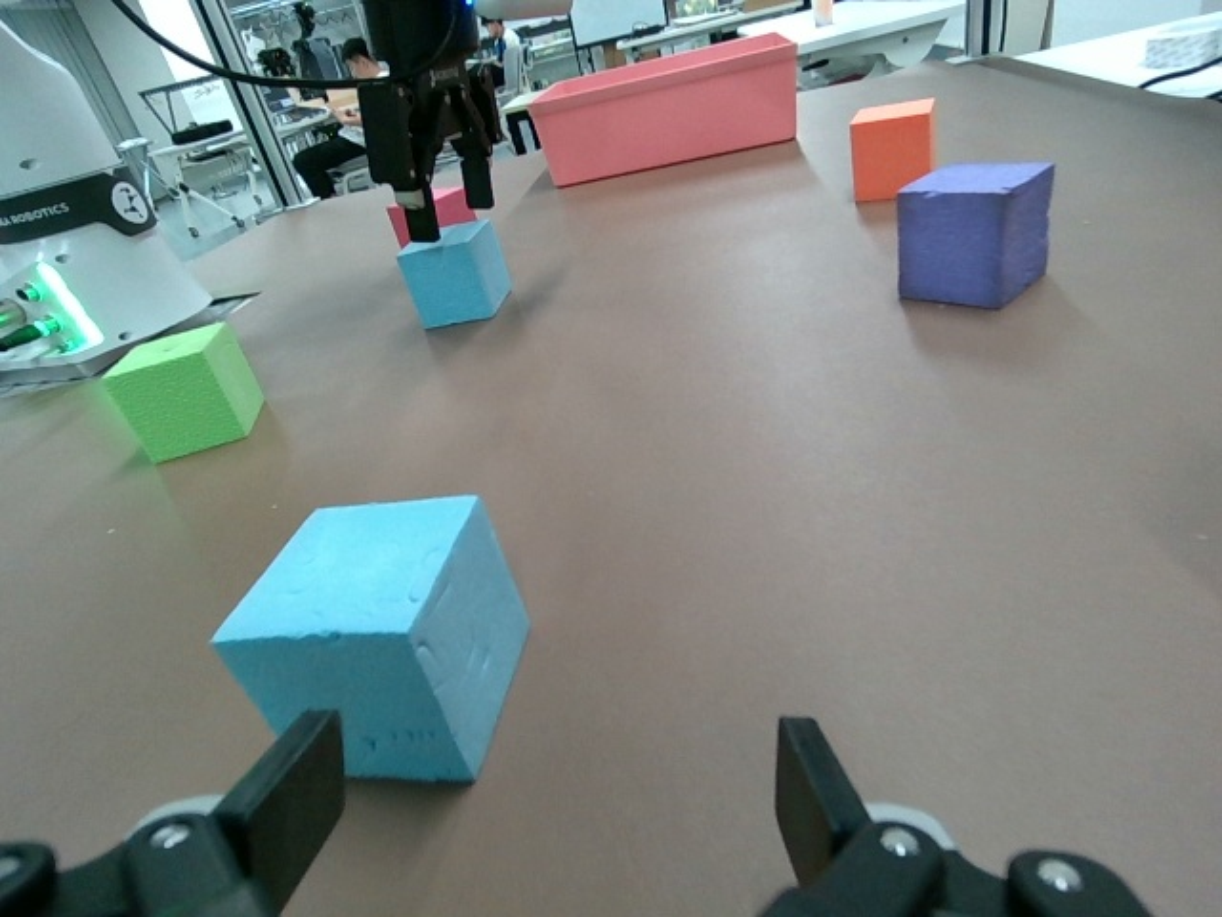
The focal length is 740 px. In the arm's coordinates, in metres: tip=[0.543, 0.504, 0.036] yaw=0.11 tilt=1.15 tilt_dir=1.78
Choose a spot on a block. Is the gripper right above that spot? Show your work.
Block: at (384, 619)
Where the gripper would land: (612, 845)
Offset right in the picture ≈ -0.046 m
Offset up in the picture ≈ 0.031 m
Picture right, in the arm's axes = (cos(yaw), sin(yaw)) = (cos(0.11), sin(0.11)) = (0.994, 0.110)
Picture up, in the arm's axes = (-sin(yaw), cos(yaw)) = (-0.110, 0.994)
Move = offset right × picture right + offset up × picture up = -0.046 × (0.994, 0.110) + 0.031 × (-0.110, 0.994) = (-0.049, 0.026) m
Goal = tip + move = (0.543, 0.504) + (-0.049, 0.026) = (0.494, 0.530) m
Distance to move = √((-0.049)² + 0.026²) = 0.055 m
Lined up (within 0.02 m)? 0.055 ≥ 0.02, so no
